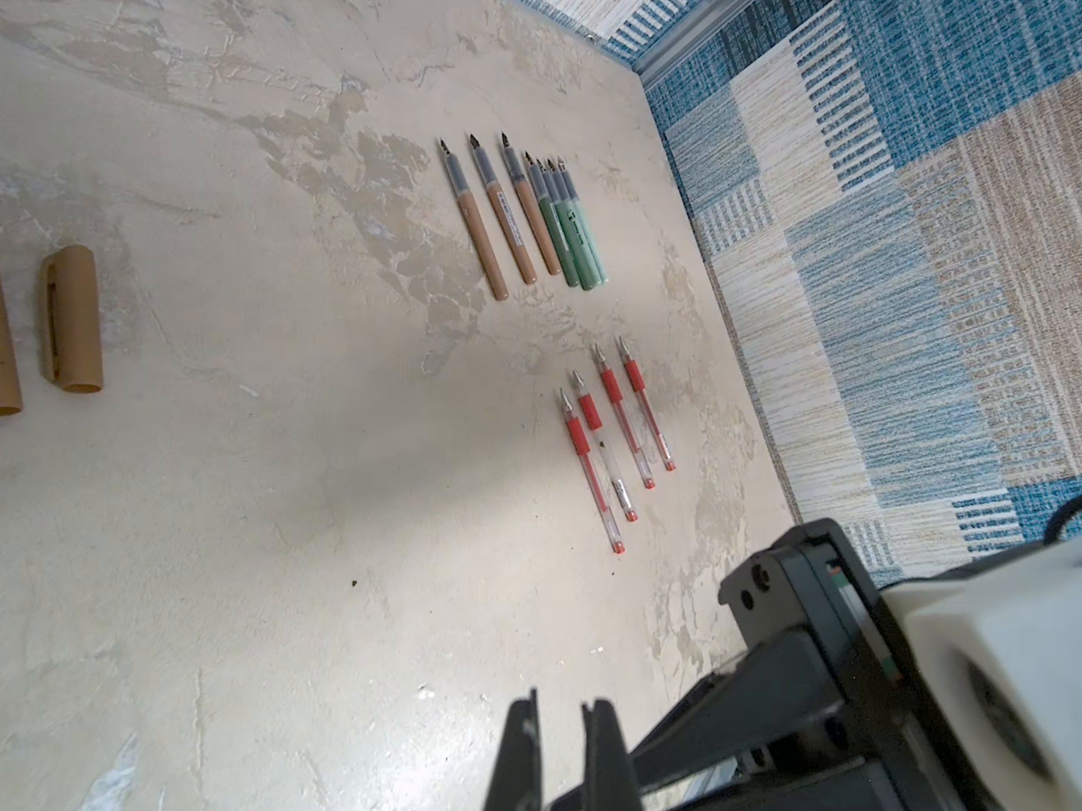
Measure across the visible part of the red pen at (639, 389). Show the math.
Physical size: about 13.9 cm
Opposite edges: (619, 337), (670, 470)
Size in the image = sqrt((670 - 619)^2 + (470 - 337)^2) = 142 px
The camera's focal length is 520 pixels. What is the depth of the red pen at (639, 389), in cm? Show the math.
Depth = focal length * physical size / size in the image = 520 * 13.9 / 142 = 50.9 cm
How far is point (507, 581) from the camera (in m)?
0.354
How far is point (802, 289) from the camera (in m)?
0.750
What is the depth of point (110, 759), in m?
0.197
